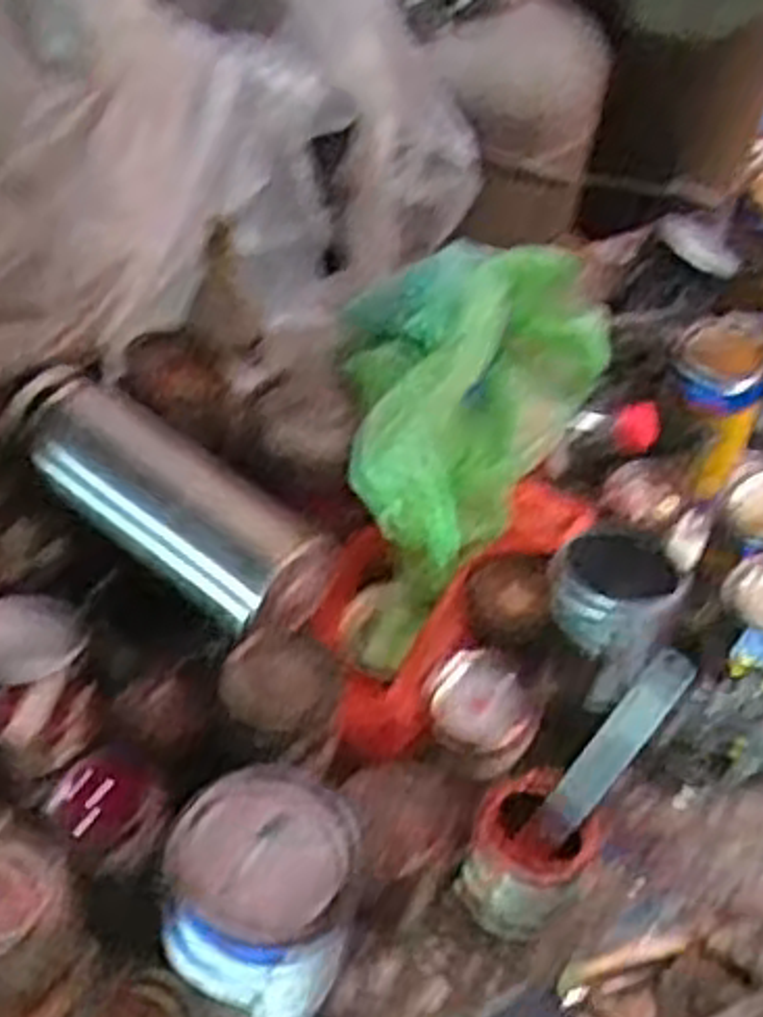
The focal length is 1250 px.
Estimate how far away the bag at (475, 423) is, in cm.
86.8
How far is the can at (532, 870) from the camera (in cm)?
76.7
